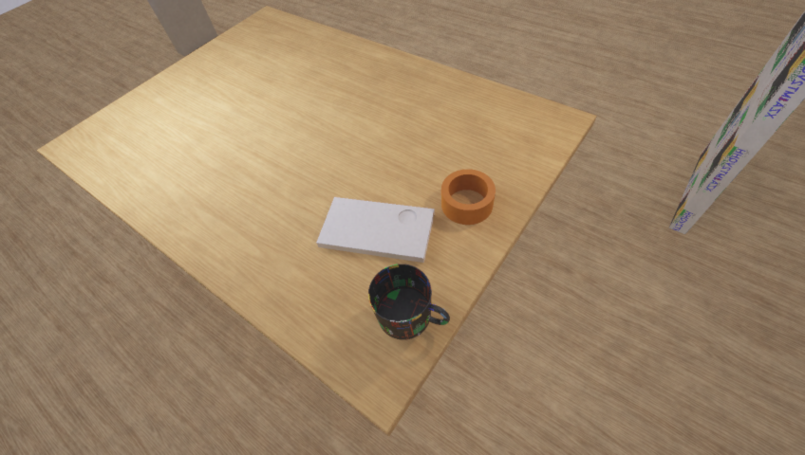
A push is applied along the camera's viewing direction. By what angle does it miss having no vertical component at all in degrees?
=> 55°
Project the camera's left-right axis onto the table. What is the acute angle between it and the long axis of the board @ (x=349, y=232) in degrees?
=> 12°
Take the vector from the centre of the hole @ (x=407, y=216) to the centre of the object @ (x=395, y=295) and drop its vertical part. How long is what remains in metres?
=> 0.195 m
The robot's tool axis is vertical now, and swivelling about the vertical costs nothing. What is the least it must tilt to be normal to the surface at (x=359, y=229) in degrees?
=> 0°
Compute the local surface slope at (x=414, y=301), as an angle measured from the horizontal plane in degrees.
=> 0°
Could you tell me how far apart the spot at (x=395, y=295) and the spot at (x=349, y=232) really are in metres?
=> 0.159 m
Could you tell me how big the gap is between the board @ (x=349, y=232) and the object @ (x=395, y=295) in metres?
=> 0.059 m
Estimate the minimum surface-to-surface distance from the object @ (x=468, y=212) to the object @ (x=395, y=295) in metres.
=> 0.166 m
